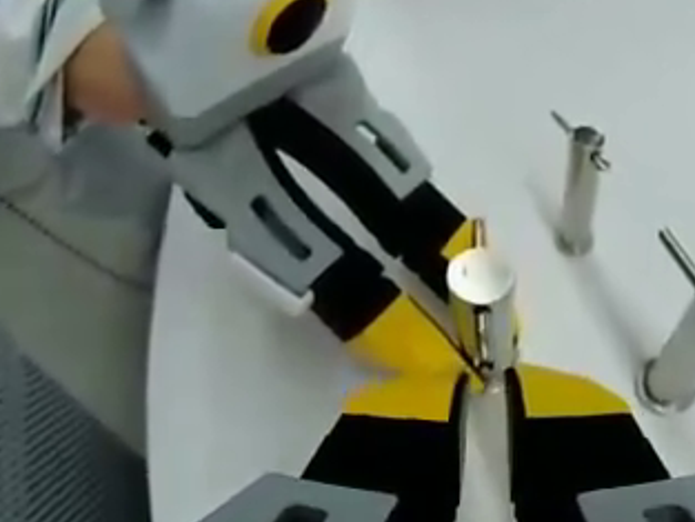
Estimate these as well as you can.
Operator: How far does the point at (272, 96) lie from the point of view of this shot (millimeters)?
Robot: Depth: 156 mm.
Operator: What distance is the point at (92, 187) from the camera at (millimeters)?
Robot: That's 259 mm.
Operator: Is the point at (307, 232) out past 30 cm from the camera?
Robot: No.
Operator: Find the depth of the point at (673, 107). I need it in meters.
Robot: Roughly 0.234 m from the viewpoint.
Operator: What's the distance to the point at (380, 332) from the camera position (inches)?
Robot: It's roughly 5.9 in from the lens.
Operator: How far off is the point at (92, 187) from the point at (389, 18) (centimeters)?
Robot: 29.4 cm
